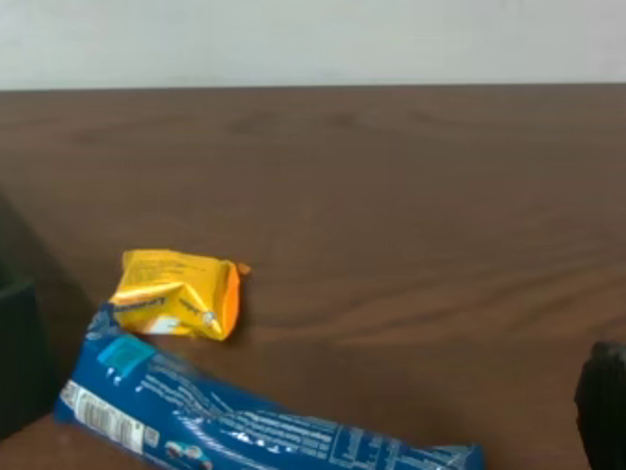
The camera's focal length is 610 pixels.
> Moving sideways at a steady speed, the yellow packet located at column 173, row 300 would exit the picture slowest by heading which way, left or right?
right
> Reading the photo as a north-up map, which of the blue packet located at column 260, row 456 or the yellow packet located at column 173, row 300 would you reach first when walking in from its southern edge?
the blue packet
